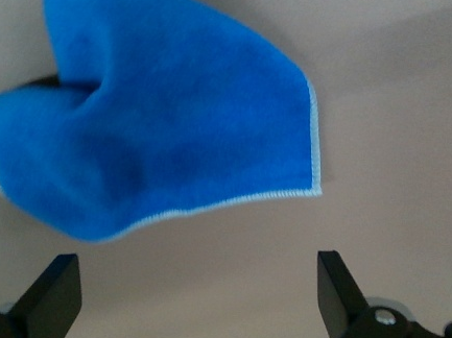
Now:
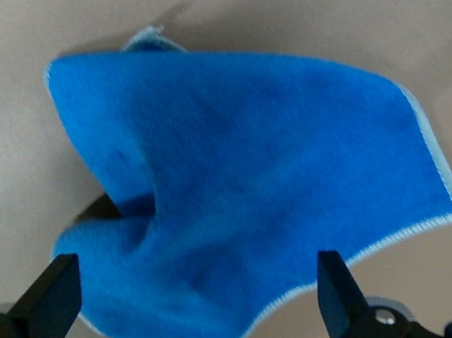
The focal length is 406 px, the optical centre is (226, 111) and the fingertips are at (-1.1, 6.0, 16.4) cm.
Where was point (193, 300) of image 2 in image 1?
[94, 179]
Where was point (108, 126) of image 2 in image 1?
[84, 14]
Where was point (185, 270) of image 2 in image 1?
[99, 151]
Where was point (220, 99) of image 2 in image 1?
[177, 29]
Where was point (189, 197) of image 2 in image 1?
[128, 86]
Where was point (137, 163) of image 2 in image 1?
[97, 50]
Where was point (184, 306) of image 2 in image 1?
[84, 181]
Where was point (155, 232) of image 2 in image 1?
[93, 102]
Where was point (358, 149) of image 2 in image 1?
[261, 116]
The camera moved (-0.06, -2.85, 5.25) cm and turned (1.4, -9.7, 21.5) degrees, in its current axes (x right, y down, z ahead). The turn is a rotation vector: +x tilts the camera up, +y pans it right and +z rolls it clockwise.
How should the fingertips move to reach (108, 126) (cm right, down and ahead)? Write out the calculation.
Same point in image 1: (84, 14)
Lens distortion: small
Corrected for the turn = (84, 14) rotated by (-1.4, 9.7, -21.5) degrees = (134, 72)
Disparity in y = 72 - 126 = -54 px
Pixels from centre = 72 - 111 = -39 px
Depth = (focal length * move down - pixels from centre * move ahead) / disparity = (406 * (-2.85) - (-39) * 5.25) / (-54) = (-1157.1 - (-204.75)) / (-54) = -952.35 / (-54) = 17.6 cm
Right of the camera = (x - centre x) * depth / focal length = (108 - 226) * 17.6 / 406 = -5.1 cm
Down from the camera = (y - centre y) * depth / focal length = (126 - 111) * 17.6 / 406 = 0.7 cm
From the fingertips = (right, down, depth) - fingertips = (-5.1, 0.7, 17.6) - (-1.1, 6.0, 16.4) = (-4.0, -5.3, 1.2) cm
If I closed now, would that point be between the fingertips? no
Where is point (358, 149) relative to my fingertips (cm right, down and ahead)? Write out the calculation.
Same point in image 1: (261, 116)
Lens distortion: small
Corrected for the turn = (261, 116) rotated by (-1.4, 9.7, -21.5) degrees = (332, 99)
Disparity in y = 99 - 149 = -50 px
Pixels from centre = 99 - 111 = -12 px
Depth = (focal length * move down - pixels from centre * move ahead) / disparity = (406 * (-2.85) - (-12) * 5.25) / (-50) = (-1157.1 - (-63)) / (-50) = -1094.1 / (-50) = 21.9 cm
Right of the camera = (x - centre x) * depth / focal length = (358 - 226) * 21.9 / 406 = 7.1 cm
Down from the camera = (y - centre y) * depth / focal length = (149 - 111) * 21.9 / 406 = 2.0 cm
From the fingertips = (right, down, depth) - fingertips = (7.1, 2.0, 21.9) - (-1.1, 6.0, 16.4) = (8.2, -4.0, 5.5) cm
If I closed now, would that point be between the fingertips? no
